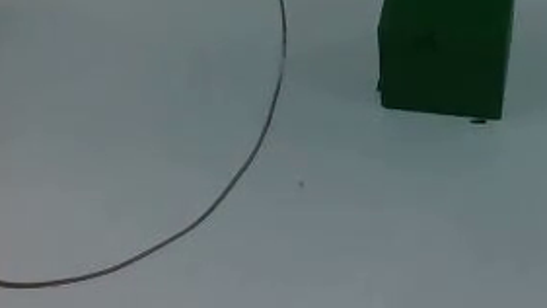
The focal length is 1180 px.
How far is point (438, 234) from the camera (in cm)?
44.4
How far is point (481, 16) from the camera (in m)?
0.448
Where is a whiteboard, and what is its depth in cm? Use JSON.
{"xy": [76, 84], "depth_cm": 50.5}
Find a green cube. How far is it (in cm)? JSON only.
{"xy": [448, 14], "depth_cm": 44.9}
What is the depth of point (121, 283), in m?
0.438
